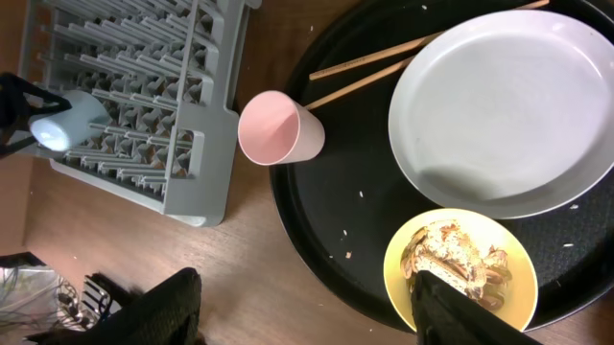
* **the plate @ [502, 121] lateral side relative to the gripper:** Right.
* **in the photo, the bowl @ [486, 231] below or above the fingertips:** Above.
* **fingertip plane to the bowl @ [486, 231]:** 15.9 cm.
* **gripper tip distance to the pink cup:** 28.2 cm.
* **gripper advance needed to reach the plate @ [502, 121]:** 21.5 cm.
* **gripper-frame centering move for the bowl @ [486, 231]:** Right: 16.2 cm; down: 9.2 cm.
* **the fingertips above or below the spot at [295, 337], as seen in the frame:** Above.
